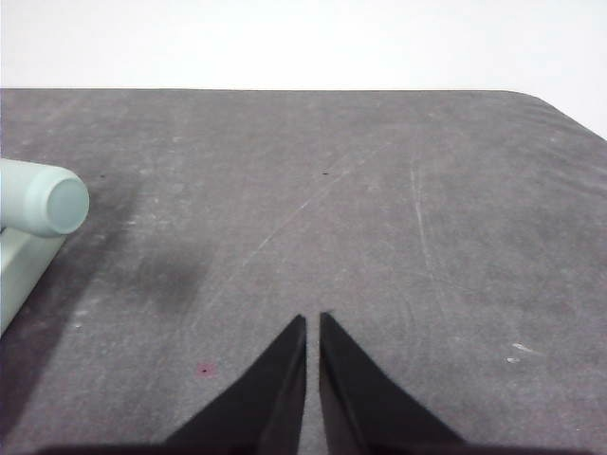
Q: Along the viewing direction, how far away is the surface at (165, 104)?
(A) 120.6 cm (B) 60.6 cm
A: B
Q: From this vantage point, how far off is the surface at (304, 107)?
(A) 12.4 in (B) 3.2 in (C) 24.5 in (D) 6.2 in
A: C
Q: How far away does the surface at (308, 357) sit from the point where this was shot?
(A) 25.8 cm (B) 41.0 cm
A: A
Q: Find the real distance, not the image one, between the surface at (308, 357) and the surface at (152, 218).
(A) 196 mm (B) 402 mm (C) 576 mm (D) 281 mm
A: A
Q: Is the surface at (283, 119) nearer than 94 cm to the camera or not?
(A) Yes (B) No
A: A
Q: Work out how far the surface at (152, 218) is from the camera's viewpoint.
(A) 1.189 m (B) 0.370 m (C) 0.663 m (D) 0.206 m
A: B
